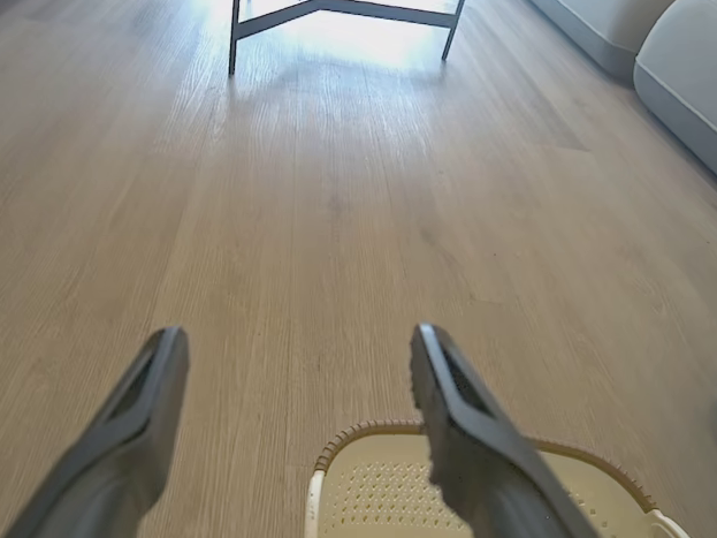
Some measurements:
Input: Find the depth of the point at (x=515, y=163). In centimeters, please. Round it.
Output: 132 cm.
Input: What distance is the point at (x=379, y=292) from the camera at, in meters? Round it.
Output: 0.88 m.
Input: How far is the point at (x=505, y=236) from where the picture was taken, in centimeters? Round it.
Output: 107 cm.
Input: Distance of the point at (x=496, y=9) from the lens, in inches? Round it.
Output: 92 in.
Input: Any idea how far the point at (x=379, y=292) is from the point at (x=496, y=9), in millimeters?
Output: 1895 mm.
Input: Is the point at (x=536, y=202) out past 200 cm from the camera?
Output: No.
